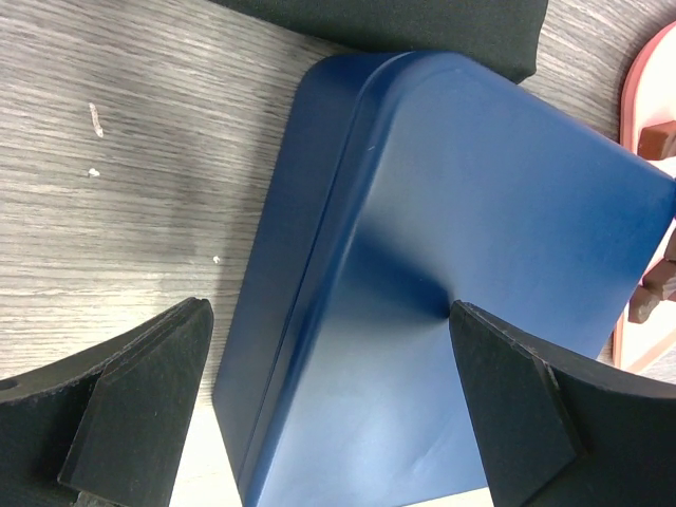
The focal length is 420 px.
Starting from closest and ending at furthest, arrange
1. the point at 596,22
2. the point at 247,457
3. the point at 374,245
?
the point at 374,245 → the point at 247,457 → the point at 596,22

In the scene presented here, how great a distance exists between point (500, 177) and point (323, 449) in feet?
0.368

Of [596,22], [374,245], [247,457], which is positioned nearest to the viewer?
[374,245]

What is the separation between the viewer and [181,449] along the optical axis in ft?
0.392

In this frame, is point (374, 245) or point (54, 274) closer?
point (374, 245)

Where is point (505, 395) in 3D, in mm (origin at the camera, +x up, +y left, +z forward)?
(-34, -41, 101)

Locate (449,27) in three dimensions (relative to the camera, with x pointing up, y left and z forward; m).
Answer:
(0.088, -0.042, 0.158)

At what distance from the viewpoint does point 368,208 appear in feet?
0.385

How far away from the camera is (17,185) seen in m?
0.134

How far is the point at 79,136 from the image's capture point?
13.7 cm

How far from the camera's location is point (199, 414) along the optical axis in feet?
0.659

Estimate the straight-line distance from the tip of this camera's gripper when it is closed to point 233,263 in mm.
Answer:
53

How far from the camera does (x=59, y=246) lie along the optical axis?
0.147 m

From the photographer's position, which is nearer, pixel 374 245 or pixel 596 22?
pixel 374 245

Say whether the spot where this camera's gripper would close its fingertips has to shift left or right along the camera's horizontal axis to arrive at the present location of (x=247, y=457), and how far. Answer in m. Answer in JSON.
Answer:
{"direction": "left", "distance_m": 0.029}

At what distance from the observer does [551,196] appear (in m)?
0.151

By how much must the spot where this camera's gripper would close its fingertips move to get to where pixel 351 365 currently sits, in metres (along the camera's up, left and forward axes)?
(-0.019, -0.007, -0.011)

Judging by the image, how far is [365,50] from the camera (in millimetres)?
158

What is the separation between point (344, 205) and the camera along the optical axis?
0.118 metres

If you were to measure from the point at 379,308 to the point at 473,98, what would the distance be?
69 mm

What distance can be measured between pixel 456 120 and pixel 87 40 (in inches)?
4.59

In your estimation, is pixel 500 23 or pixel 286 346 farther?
pixel 500 23

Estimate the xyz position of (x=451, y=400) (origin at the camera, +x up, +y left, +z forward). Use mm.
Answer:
(-60, -47, 171)

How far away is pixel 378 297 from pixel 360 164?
43 millimetres

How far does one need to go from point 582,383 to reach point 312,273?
7.7 centimetres

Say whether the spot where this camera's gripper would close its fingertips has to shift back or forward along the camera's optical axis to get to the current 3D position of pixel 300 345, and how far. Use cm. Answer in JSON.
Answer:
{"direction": "back", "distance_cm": 2.1}

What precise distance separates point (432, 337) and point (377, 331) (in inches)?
1.00
